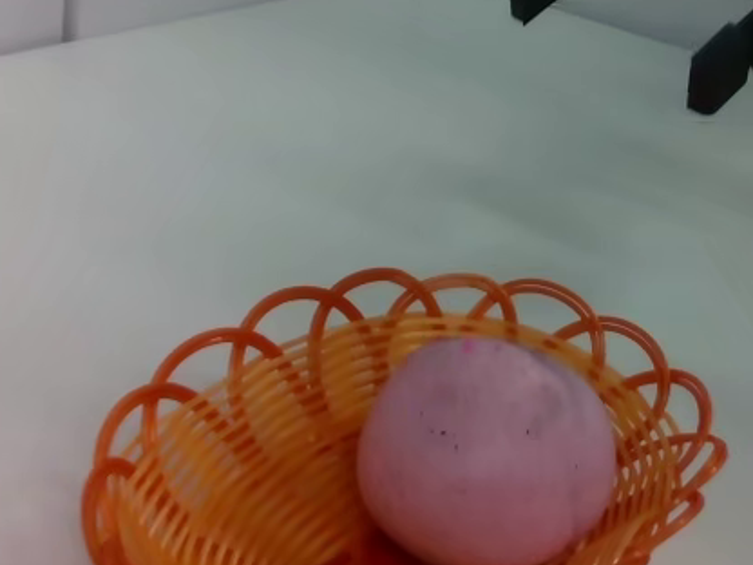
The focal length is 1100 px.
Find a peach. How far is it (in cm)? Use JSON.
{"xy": [486, 455], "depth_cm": 24.7}
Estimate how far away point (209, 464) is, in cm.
25.9
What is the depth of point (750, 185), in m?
0.57
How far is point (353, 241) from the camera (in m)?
0.42
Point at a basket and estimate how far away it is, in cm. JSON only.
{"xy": [185, 497], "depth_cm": 25.0}
